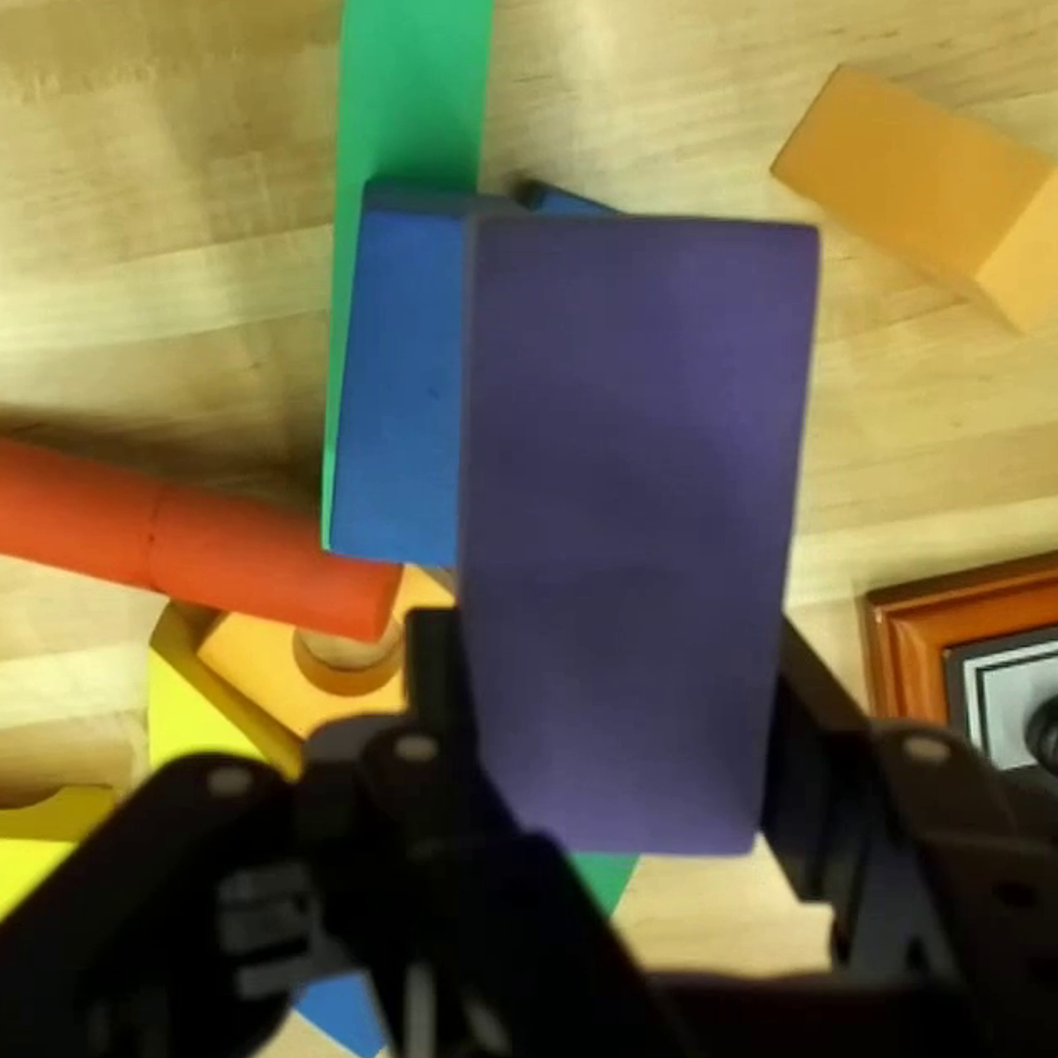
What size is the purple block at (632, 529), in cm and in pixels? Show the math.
Real span ≈ 7.4 cm
Endpoints: (617, 850), (647, 218)
Span in pixels = sqrt((647 - 617)^2 + (850 - 218)^2) = 633 px
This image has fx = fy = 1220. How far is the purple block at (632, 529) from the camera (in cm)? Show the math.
Distance from the camera = focal length * real span / span in pixels = 1220 * 7.4 / 633 = 14.3 cm
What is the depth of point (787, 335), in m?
0.131
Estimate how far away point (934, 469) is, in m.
0.415
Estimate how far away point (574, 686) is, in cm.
14.3
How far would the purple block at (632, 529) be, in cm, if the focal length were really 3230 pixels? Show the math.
Distance from the camera = focal length * real span / span in pixels = 3230 * 7.4 / 633 = 37.8 cm
